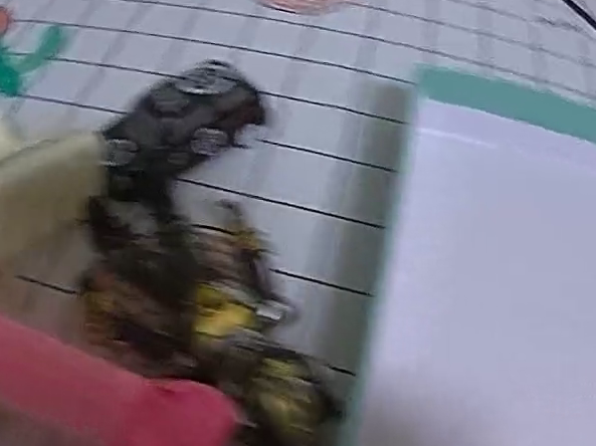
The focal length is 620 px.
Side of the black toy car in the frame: left.
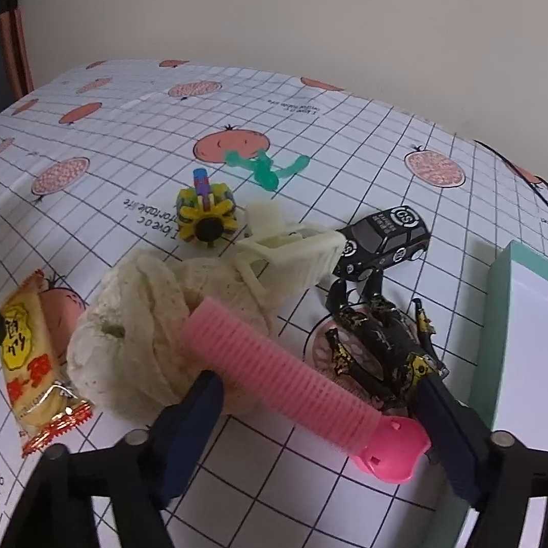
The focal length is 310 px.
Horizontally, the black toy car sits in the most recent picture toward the right.
